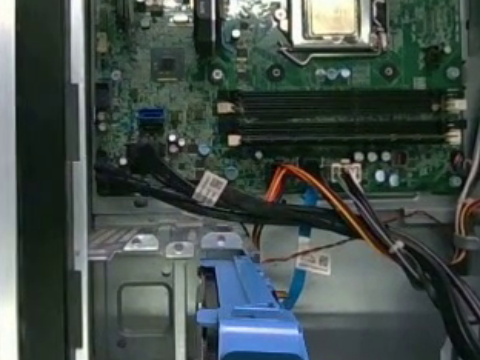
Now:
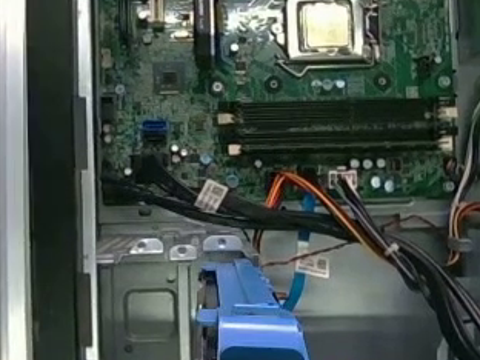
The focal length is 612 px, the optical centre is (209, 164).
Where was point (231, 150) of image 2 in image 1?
[231, 140]
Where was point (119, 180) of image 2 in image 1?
[114, 170]
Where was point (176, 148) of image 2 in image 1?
[173, 138]
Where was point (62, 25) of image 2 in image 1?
[54, 7]
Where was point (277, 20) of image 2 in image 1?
[281, 6]
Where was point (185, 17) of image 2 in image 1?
[185, 1]
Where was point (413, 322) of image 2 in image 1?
[415, 320]
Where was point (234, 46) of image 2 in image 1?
[236, 32]
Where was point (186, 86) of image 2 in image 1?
[185, 74]
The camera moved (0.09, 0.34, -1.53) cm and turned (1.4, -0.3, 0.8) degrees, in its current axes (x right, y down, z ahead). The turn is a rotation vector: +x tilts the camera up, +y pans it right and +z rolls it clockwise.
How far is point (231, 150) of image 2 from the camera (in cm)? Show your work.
In image 1: (231, 140)
Lens distortion: small
Corrected for the turn = (231, 140) rotated by (-1.4, 0.3, -0.8) degrees = (234, 155)
Parallax in y = 155 - 150 = 5 px, too small to triangulate
Depth by eye ≈ 40.1 cm
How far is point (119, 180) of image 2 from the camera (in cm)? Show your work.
In image 1: (114, 170)
Lens distortion: small
Corrected for the turn = (114, 170) rotated by (-1.4, 0.3, -0.8) degrees = (117, 186)
Parallax in y = 186 - 180 = 6 px, too small to triangulate
Depth by eye ≈ 40.3 cm
